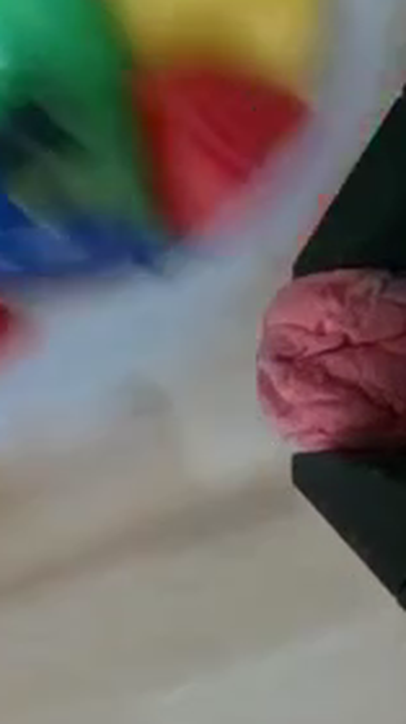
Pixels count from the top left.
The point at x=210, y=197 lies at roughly 14.9 cm from the camera.
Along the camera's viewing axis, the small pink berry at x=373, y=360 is 9.0 cm out.
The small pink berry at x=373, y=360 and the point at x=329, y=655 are 13.6 cm apart.
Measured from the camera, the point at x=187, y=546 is 20.8 cm away.
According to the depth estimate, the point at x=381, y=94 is 20.0 cm from the camera.
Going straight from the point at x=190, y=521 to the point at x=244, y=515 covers 1.4 cm.
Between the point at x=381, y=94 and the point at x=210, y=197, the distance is 7.3 cm.
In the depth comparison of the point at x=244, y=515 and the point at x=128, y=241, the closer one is the point at x=128, y=241.
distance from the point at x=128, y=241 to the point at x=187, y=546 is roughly 8.3 cm
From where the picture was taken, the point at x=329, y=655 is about 20.4 cm away.
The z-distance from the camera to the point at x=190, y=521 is 20.8 cm.
